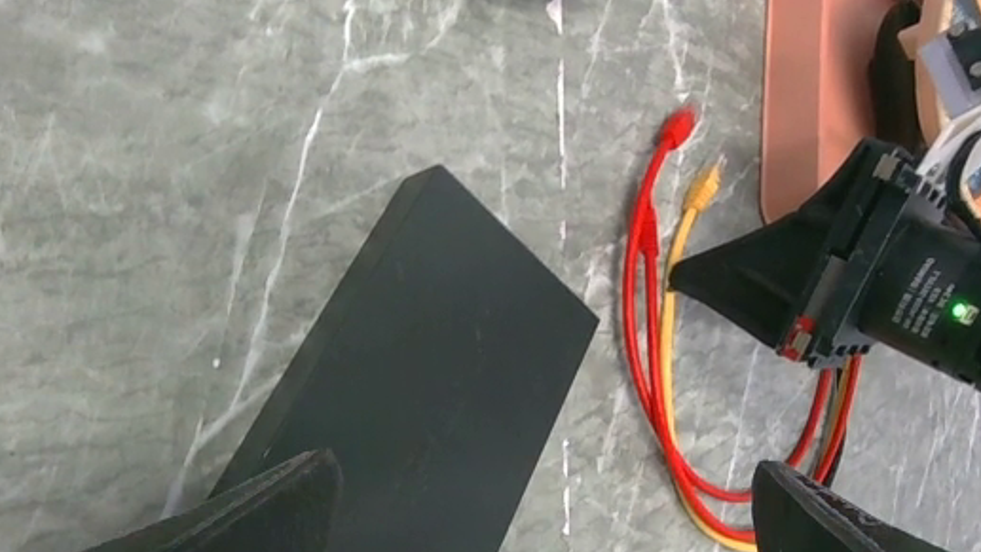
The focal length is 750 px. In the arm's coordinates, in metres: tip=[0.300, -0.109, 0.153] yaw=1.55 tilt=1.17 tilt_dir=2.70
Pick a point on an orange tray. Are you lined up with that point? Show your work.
Orange tray: pixel (824, 84)
Where the gripper would land, going straight down: (263, 467)
Gap right in the image ≈ 0.309 m
Gap up in the image ≈ 0.238 m
Image right, in the arm's axes = (cos(yaw), sin(yaw)) = (cos(1.55), sin(1.55)) = (0.021, 1.000)
Image up, in the arm's axes = (-sin(yaw), cos(yaw)) = (-1.000, 0.021)
Move = gap right × image right + gap up × image up = 0.309 × (0.021, 1.000) + 0.238 × (-1.000, 0.021) = (-0.232, 0.314) m
Goal = tip + move = (0.300, -0.109) + (-0.232, 0.314) = (0.068, 0.205) m
Distance to move = √((-0.232)² + 0.314²) = 0.390 m
Lined up (within 0.02 m)? 0.390 ≥ 0.02, so no
